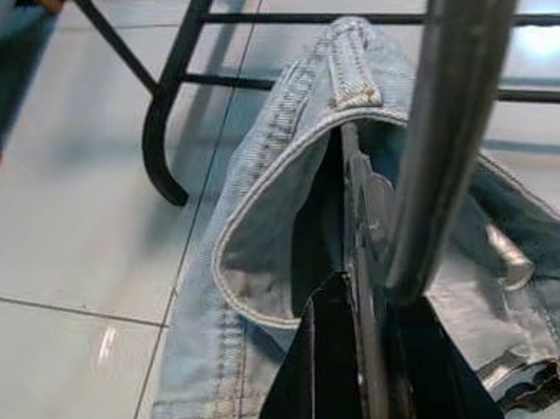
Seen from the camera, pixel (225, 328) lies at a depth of 14.3 cm.
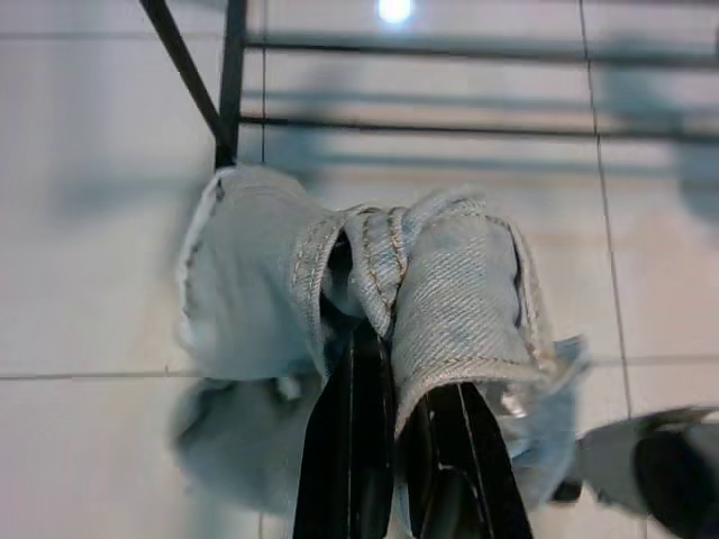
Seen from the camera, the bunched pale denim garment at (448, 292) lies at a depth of 8.7 cm.
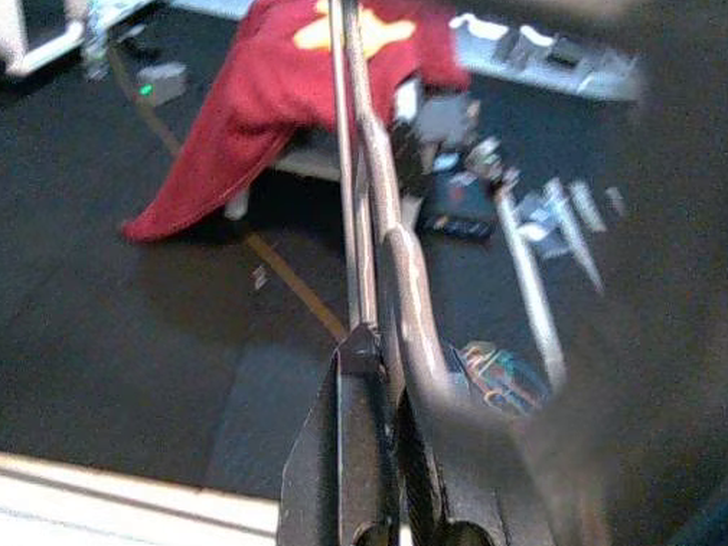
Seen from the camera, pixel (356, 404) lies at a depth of 8.0 cm.
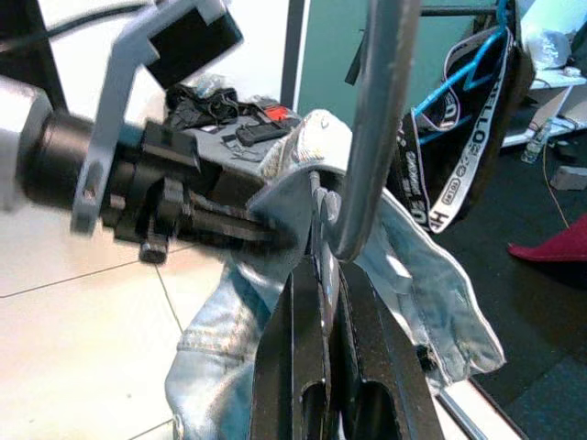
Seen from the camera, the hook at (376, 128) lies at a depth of 5.8 cm.
